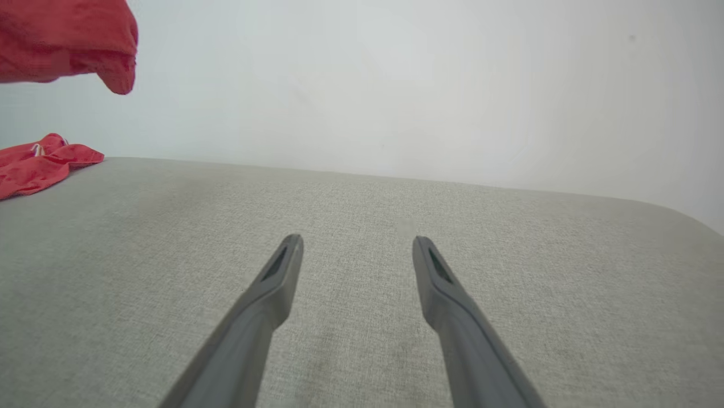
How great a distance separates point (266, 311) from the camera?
0.242ft

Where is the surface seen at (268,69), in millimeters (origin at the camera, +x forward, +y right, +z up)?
(553, -180, 257)

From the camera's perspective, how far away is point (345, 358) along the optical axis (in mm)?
154

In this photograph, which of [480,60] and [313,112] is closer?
[480,60]

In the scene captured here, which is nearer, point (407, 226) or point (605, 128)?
point (407, 226)

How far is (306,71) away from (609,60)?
19.74 inches

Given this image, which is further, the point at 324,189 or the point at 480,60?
the point at 480,60

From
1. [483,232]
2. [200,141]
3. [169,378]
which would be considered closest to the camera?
[169,378]

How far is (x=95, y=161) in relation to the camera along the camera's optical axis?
0.468 meters

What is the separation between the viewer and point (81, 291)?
194 millimetres

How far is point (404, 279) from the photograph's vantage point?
0.679ft

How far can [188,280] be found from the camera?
20.4 centimetres

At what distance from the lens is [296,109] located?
22.64 inches

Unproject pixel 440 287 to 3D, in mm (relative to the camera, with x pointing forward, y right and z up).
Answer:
(81, 23, -25)

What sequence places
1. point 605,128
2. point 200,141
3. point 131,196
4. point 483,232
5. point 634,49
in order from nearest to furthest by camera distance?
point 483,232 < point 131,196 < point 634,49 < point 605,128 < point 200,141

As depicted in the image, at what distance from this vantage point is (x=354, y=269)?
216 mm

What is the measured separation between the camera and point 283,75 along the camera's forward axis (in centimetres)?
55.2

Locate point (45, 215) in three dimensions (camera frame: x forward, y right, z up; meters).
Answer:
(0.291, -0.350, -0.012)

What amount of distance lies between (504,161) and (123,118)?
0.867m

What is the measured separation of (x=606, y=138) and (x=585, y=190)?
9.8 cm

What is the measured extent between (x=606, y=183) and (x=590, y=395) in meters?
0.516

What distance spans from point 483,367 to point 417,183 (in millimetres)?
339

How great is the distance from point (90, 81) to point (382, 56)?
689 millimetres
